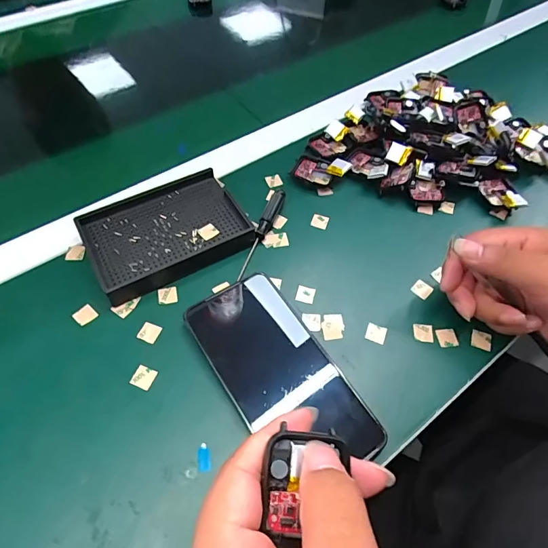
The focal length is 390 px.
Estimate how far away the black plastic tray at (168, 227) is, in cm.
36.0
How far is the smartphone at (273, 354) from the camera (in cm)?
29.5
